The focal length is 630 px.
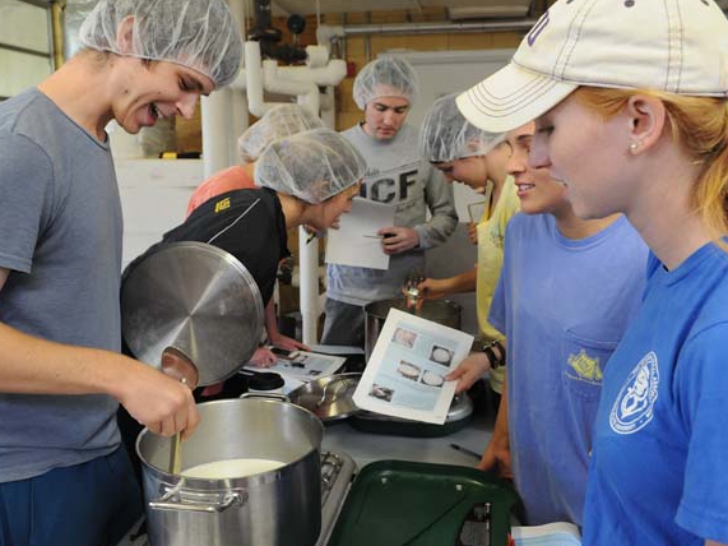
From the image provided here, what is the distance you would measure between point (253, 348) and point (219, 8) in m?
0.62

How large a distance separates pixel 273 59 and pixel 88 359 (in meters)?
2.20

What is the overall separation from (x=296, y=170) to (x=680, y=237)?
1201 millimetres

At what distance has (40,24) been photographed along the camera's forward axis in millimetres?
4736

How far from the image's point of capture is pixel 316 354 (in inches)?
73.0

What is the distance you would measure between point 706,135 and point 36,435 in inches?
37.4

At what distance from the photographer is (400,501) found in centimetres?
102

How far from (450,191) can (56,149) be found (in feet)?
6.24

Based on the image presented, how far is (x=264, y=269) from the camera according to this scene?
4.65 feet

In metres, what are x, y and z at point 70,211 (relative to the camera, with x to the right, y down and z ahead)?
(-0.42, -0.09, 0.90)

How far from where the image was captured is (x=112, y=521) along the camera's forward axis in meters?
1.07

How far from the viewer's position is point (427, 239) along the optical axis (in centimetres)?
242

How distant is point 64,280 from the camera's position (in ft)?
3.01

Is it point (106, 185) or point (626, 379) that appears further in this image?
point (106, 185)

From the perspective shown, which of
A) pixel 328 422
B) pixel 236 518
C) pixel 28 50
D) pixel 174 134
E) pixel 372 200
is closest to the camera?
pixel 236 518

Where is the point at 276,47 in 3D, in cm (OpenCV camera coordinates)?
(-38, -97, 272)

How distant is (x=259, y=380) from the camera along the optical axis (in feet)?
5.05

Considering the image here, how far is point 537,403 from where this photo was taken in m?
1.09

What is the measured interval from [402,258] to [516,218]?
1267 millimetres

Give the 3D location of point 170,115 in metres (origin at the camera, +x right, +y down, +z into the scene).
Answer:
(-0.33, -0.27, 1.06)

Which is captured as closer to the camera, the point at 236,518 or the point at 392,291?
the point at 236,518

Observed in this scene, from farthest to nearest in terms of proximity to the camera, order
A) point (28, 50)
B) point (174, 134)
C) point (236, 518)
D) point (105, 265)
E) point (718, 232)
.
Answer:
point (28, 50), point (174, 134), point (105, 265), point (236, 518), point (718, 232)

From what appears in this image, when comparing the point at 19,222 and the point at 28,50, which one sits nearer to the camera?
the point at 19,222
